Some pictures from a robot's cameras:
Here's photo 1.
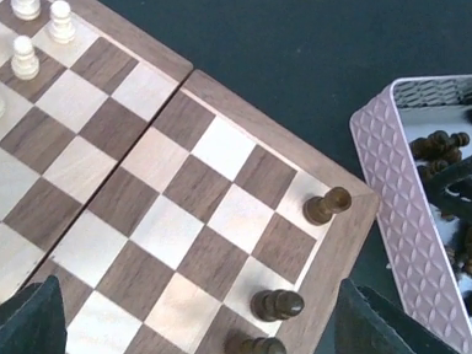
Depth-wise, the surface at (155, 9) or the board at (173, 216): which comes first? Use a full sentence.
Between the surface at (155, 9) and the board at (173, 216), the lens is nearest to the board at (173, 216).
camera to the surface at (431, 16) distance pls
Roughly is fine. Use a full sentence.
The depth of the surface at (431, 16) is 415 millimeters.
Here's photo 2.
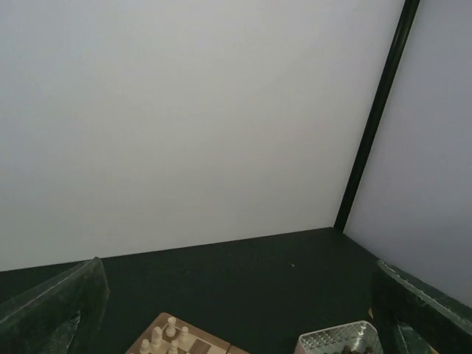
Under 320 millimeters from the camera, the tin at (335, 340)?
No
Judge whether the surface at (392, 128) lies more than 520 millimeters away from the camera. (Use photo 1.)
No
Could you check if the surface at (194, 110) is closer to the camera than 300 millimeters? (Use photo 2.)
No
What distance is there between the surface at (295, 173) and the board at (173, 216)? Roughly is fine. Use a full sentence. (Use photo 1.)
The distance separating the surface at (295, 173) and the board at (173, 216) is roughly 80 millimeters.
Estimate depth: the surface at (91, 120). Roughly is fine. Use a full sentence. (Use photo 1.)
The distance from the camera to the surface at (91, 120) comes out to 268 millimeters.
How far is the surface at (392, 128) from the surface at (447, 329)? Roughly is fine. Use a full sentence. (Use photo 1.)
A string stretched from the surface at (392, 128) to the surface at (447, 329) would measure 119 millimeters.
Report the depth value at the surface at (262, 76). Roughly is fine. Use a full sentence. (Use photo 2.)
The distance between the lens and the surface at (262, 76) is 739 millimeters.
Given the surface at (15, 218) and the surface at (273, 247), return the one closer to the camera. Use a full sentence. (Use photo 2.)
Checking the surface at (15, 218) against the surface at (273, 247), the one with less depth is the surface at (15, 218).
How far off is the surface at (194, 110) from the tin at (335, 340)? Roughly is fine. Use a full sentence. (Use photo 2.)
In the real scene, the tin at (335, 340) and the surface at (194, 110) are separated by 583 millimeters, point to point.
